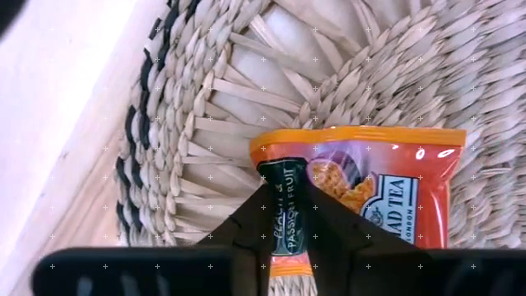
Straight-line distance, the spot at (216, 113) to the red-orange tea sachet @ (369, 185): 62 mm.
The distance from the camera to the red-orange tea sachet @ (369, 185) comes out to 90 mm.
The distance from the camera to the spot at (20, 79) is 110 mm.
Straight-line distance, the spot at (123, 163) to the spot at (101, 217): 36 mm.
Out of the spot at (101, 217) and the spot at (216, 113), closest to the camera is the spot at (216, 113).
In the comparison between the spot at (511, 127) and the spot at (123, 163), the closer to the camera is the spot at (511, 127).
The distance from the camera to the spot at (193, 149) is 108 mm.
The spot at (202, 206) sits 114 mm from the camera.
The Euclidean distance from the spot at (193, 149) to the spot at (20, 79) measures 79 mm.
